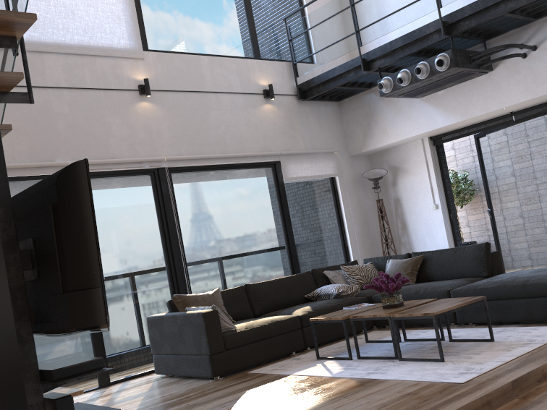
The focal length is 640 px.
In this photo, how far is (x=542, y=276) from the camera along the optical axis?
17.5 feet

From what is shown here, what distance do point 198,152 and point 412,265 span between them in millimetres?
2618

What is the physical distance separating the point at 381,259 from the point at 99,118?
3484 mm

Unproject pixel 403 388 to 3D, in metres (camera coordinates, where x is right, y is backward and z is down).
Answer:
(0.80, -3.92, 1.13)

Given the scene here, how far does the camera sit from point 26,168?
5787 mm

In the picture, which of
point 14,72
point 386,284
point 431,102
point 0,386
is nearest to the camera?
point 0,386

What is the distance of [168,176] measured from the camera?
680 cm

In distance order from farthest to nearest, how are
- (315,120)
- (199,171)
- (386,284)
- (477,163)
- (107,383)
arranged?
(477,163), (315,120), (199,171), (107,383), (386,284)

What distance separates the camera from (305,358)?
5.56 metres

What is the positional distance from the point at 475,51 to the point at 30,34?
445cm

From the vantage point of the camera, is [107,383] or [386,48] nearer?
[107,383]

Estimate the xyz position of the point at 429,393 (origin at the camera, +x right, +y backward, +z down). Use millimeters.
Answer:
(907, -3710, 1095)

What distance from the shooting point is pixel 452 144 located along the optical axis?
37.8 feet

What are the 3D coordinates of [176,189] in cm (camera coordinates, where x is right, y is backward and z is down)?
(-104, -688, -16)

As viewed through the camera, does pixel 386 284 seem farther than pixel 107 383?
No

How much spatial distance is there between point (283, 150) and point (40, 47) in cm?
304

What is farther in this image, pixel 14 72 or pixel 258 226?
pixel 258 226

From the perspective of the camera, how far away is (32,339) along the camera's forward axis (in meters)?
3.07

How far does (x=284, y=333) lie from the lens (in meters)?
5.82

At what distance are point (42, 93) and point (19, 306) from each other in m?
3.46

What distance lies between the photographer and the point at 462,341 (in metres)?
5.05

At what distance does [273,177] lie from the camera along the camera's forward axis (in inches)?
307

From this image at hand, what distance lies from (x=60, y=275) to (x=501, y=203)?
22.0 feet
